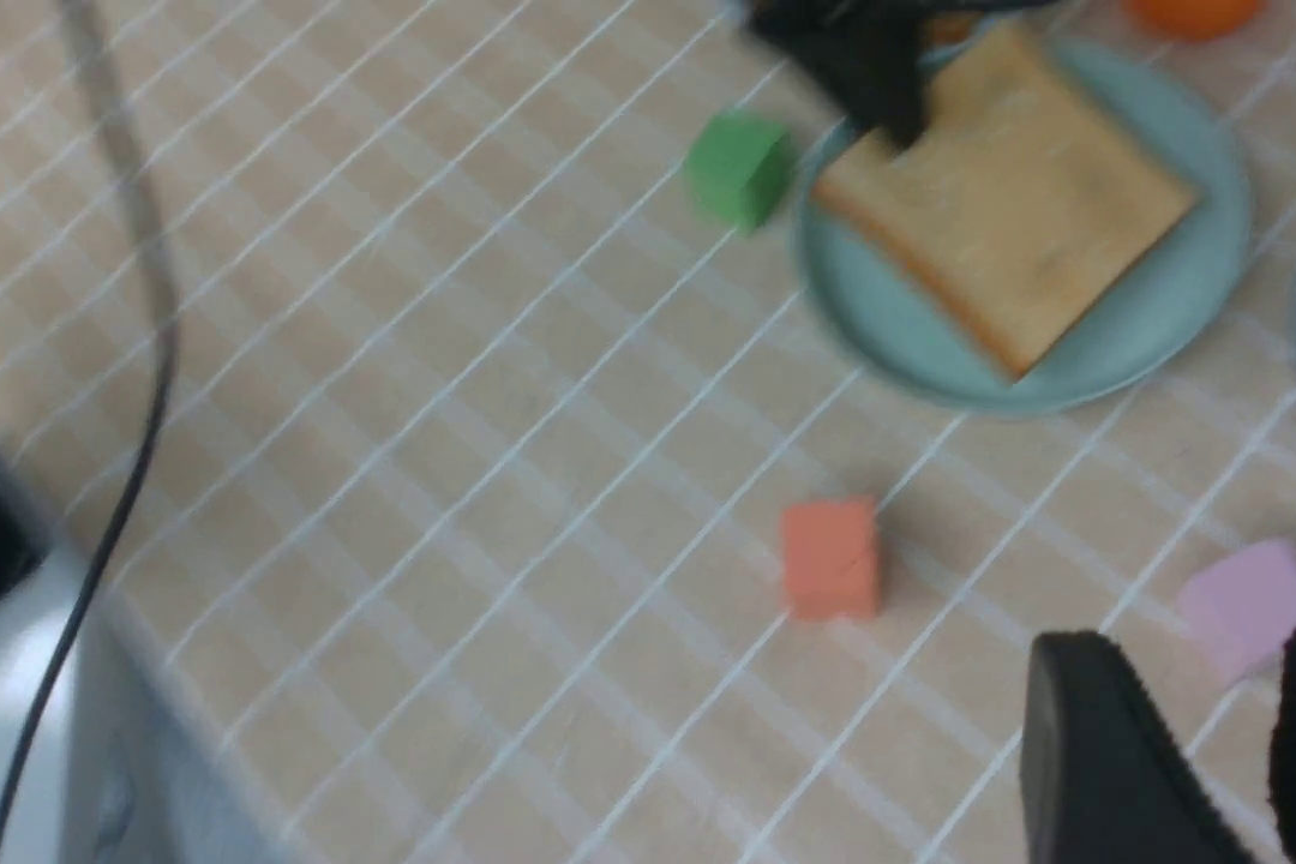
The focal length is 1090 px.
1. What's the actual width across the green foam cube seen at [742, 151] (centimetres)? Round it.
5 centimetres.
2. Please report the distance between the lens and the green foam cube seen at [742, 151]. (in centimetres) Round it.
49 centimetres.
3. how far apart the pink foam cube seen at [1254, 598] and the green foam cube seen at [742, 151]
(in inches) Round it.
11 inches.
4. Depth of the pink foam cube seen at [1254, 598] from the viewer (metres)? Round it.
0.37 metres.
